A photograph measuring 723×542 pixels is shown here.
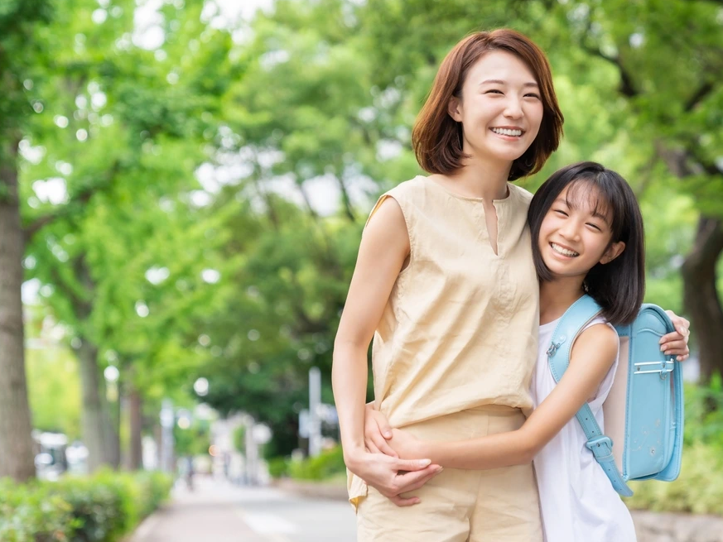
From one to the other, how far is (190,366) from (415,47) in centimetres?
1198

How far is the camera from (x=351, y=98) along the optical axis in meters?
23.2

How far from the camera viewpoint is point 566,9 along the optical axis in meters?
12.0

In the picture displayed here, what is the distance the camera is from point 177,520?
734 inches

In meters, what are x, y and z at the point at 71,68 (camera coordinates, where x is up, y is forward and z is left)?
(1.96, 9.47, 2.81)

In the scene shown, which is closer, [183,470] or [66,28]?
[66,28]

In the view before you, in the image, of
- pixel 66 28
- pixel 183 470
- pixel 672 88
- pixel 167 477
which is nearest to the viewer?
pixel 66 28

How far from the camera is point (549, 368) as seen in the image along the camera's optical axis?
225cm

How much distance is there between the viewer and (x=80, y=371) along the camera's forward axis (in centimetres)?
1766

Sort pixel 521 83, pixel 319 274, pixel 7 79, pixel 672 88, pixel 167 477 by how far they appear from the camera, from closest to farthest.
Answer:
1. pixel 521 83
2. pixel 7 79
3. pixel 672 88
4. pixel 319 274
5. pixel 167 477

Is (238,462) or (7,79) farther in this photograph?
(238,462)

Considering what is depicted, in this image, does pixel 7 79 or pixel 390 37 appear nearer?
pixel 7 79

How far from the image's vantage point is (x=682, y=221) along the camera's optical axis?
28307mm

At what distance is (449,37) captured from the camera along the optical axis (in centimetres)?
1283

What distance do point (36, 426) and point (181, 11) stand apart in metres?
44.0

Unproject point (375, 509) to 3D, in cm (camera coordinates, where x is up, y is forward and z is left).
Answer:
(-52, 215, -3)

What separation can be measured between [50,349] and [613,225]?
43696 millimetres

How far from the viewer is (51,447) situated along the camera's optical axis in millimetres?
42260

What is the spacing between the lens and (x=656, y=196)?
26.2 m

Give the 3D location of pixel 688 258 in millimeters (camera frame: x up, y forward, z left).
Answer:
(174, 13655, -4587)

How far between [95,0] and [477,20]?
15.2 feet

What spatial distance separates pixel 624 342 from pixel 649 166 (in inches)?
655

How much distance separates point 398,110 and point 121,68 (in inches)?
591
